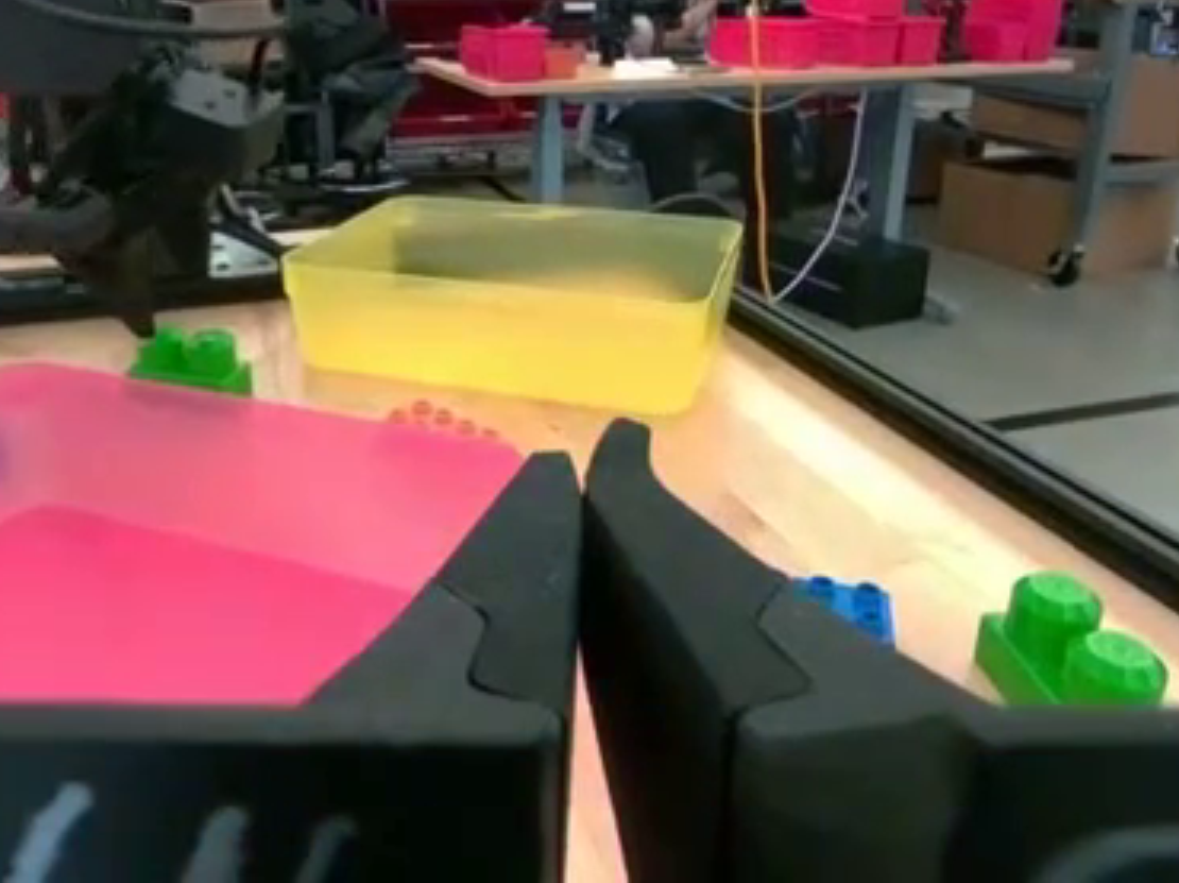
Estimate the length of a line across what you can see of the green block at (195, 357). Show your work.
Actual size ~ 6.0 cm
Edges: (139, 349), (249, 365)
Size in the image = sqrt((249 - 139)**2 + (365 - 349)**2) = 111 px
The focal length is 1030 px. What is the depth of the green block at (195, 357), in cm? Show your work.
Depth = focal length * actual size / size in the image = 1030 * 6.0 / 111 = 55.7 cm
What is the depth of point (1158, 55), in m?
3.118
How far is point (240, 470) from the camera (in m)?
0.427
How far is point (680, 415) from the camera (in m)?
0.556
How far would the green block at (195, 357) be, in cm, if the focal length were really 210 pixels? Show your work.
Depth = focal length * actual size / size in the image = 210 * 6.0 / 111 = 11.4 cm
